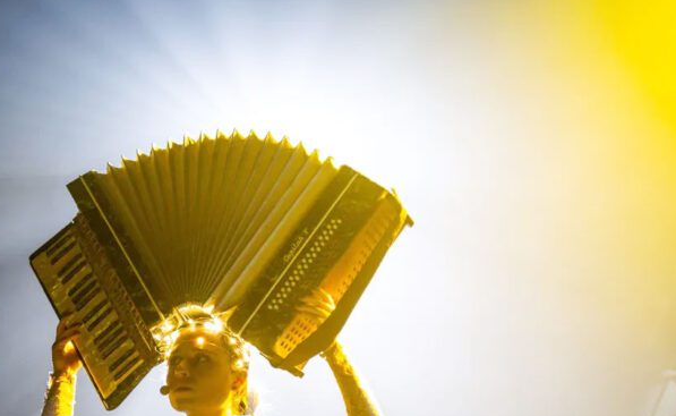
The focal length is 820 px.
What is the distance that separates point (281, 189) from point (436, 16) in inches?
175

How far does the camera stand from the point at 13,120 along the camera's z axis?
5579mm

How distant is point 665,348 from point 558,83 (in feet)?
8.99

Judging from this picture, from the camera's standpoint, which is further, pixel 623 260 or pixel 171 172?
pixel 623 260

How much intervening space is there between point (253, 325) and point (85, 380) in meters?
4.50

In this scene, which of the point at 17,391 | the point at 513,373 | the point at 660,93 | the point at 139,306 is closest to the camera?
the point at 139,306

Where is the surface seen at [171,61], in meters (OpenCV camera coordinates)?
(-1.19, -1.06, 6.09)

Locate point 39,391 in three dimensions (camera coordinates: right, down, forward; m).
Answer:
(-1.96, 1.21, 5.66)

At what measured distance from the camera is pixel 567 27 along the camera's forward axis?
254 inches

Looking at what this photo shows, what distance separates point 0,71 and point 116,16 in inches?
34.5

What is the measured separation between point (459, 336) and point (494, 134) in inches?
81.0

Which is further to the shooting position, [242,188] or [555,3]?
[555,3]

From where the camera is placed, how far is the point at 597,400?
7732 mm

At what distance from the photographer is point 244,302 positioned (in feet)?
7.00

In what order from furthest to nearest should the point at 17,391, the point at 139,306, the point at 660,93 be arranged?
the point at 660,93, the point at 17,391, the point at 139,306

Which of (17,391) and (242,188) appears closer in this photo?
(242,188)

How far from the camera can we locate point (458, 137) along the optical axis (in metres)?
7.13

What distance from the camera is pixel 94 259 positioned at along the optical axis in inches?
94.3

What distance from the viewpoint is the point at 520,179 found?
742cm

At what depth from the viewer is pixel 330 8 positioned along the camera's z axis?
624 cm

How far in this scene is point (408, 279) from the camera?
7702mm

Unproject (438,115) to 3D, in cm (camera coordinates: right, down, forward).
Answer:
(86, -79, 692)

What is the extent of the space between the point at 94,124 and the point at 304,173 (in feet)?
13.1
